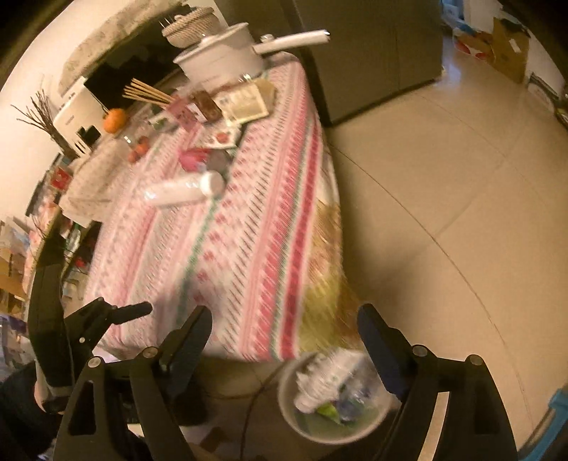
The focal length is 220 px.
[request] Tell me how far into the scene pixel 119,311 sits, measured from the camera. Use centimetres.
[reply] 18.0 cm
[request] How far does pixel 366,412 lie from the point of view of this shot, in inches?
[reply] 10.8 in
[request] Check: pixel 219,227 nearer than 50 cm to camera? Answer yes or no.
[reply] Yes
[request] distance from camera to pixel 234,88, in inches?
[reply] 13.3 in
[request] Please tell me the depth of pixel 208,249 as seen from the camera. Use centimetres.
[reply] 29.1 cm
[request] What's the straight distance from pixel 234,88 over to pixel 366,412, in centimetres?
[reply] 64.5 cm
